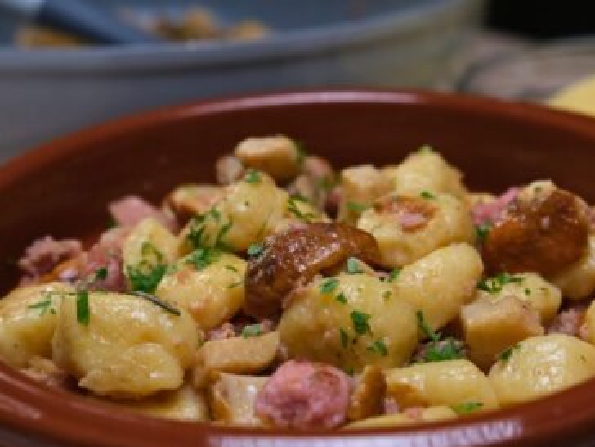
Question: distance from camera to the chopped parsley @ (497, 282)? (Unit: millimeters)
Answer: 366 millimeters

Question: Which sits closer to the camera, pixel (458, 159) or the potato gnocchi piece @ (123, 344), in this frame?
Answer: the potato gnocchi piece @ (123, 344)

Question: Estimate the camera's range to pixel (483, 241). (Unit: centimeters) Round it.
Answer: 38 centimeters

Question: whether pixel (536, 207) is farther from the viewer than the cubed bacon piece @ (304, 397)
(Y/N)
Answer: Y

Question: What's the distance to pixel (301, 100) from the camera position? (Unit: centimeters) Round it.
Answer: 45 centimeters

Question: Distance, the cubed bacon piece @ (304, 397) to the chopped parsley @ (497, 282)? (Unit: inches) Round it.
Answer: 3 inches

